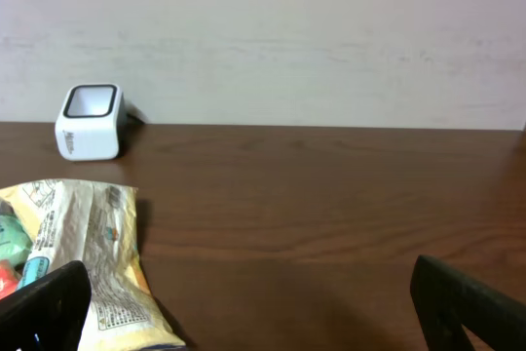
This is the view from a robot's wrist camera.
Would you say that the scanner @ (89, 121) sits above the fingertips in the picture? Yes.
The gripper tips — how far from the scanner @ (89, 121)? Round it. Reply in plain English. Roughly 17 inches.
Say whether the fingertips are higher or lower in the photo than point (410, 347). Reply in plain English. In the photo, the fingertips appear higher than point (410, 347).
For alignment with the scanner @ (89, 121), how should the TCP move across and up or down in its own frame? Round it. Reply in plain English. Move the gripper 9 inches to the left and 2 inches down.
